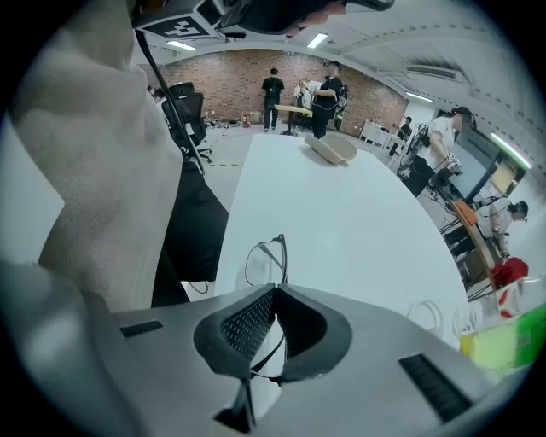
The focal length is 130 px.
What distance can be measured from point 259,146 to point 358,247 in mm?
409

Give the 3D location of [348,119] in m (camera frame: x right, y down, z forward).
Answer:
(2.554, -3.665, 3.527)

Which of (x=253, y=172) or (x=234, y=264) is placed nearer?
(x=234, y=264)

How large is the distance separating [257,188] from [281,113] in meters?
4.52

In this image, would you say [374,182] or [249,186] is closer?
[249,186]

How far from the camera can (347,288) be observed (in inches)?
6.18

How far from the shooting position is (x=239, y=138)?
2506 mm

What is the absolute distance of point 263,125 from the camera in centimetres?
331.9

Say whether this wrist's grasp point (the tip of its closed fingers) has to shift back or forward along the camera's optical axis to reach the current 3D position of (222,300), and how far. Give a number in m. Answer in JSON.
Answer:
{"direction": "back", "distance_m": 0.034}

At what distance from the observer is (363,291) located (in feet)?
0.51

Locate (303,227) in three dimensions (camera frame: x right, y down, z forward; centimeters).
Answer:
(4.4, 1.0, 21.4)

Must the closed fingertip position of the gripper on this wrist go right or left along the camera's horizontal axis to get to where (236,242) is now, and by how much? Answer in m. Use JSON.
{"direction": "left", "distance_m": 0.052}

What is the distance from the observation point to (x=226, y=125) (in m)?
3.16

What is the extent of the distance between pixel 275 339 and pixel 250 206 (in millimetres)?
203

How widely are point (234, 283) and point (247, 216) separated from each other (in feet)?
0.36

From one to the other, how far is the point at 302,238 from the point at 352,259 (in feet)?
0.29

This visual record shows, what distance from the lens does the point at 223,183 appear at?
147.0 cm

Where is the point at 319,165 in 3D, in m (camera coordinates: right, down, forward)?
(0.126, -0.167, 0.353)

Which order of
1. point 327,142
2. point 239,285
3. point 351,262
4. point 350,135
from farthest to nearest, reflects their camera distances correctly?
point 350,135, point 327,142, point 351,262, point 239,285

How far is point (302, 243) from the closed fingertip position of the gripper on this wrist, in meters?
0.10

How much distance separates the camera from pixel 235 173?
5.308ft

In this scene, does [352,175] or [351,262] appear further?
[352,175]

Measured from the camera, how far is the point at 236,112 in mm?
3411

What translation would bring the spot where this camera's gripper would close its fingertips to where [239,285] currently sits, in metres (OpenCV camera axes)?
(-0.041, 0.028, 0.044)

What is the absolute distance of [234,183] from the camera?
1490mm

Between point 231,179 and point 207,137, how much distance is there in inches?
79.64

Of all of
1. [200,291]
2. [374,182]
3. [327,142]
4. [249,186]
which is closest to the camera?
[249,186]
